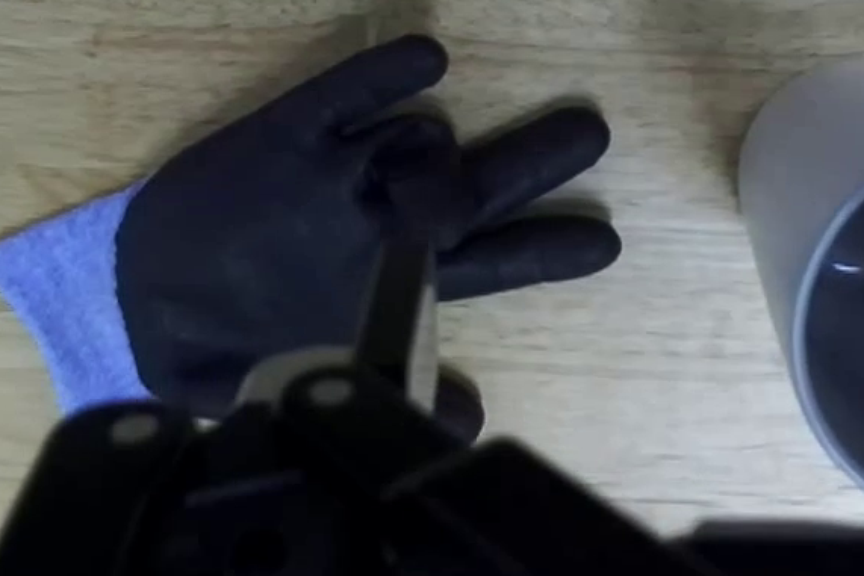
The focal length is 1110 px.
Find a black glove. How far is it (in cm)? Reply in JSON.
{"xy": [259, 218], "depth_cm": 32.4}
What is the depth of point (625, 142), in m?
0.332
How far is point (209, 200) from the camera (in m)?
0.325
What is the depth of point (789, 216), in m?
0.233
